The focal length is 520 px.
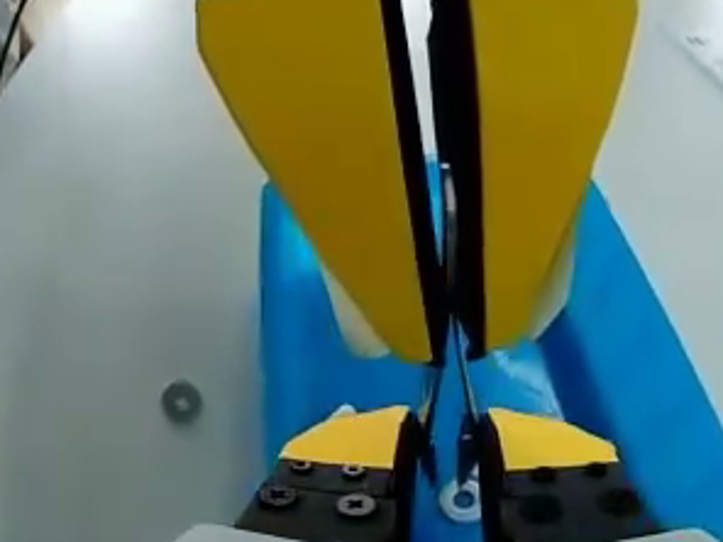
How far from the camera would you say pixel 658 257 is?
0.714 ft

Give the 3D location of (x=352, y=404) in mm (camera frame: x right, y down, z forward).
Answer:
(-4, 48, 182)

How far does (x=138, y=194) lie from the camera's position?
25.6 centimetres

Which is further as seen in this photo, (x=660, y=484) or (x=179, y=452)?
(x=179, y=452)

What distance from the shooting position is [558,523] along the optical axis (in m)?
0.068

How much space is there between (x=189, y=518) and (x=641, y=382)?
0.159 m

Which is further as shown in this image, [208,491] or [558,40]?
[208,491]

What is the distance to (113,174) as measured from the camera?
0.871ft

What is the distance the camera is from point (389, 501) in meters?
0.078

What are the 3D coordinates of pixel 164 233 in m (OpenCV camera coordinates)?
(-0.096, -0.015, 0.239)

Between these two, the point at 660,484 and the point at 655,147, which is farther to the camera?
the point at 655,147

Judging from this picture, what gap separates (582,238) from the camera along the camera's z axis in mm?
181

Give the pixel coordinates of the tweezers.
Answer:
(465,428)

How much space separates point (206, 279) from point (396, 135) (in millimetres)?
185

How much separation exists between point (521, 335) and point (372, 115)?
0.032 meters

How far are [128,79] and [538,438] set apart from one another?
0.351 m

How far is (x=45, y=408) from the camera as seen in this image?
0.182 meters

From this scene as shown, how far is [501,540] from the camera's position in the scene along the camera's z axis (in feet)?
0.232
